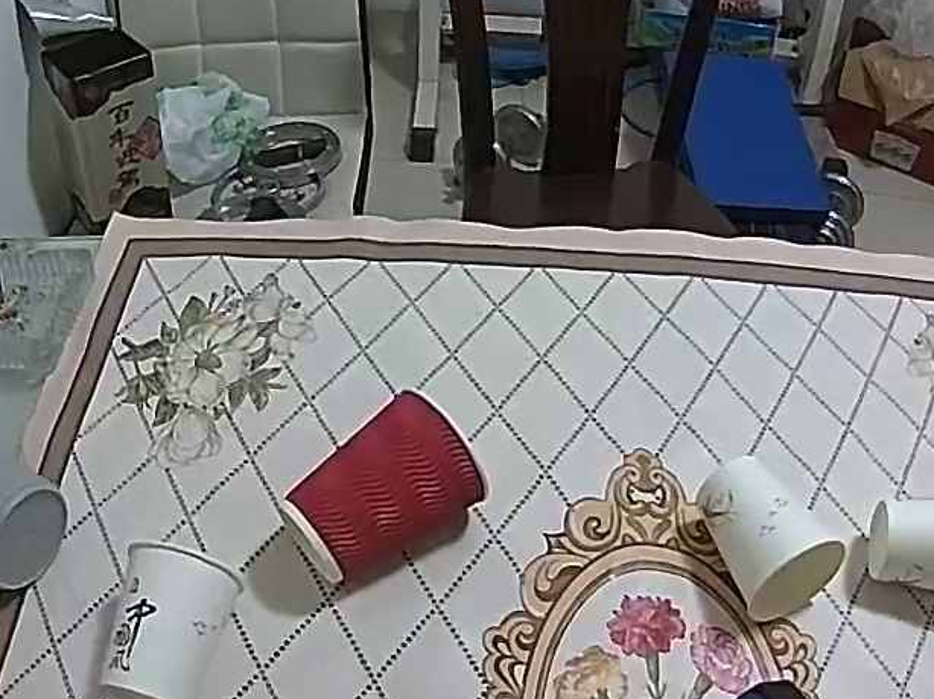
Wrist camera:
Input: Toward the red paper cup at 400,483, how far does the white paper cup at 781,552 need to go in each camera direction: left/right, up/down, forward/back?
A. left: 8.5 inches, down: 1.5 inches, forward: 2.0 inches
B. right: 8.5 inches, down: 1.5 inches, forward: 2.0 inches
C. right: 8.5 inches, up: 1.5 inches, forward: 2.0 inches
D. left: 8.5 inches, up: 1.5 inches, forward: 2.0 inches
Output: D. left: 8.5 inches, up: 1.5 inches, forward: 2.0 inches
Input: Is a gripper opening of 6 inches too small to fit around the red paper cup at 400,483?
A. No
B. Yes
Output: A. No
